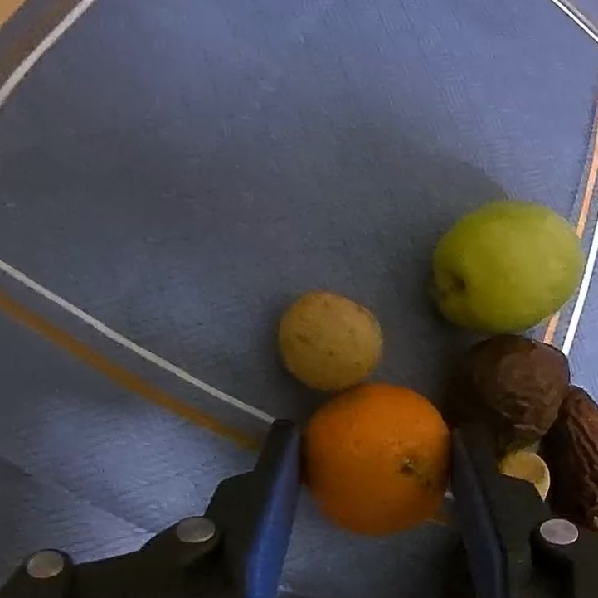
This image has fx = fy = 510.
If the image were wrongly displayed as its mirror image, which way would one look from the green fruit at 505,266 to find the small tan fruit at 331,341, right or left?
right
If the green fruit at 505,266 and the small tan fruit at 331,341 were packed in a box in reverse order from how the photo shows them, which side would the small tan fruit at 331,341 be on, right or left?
right
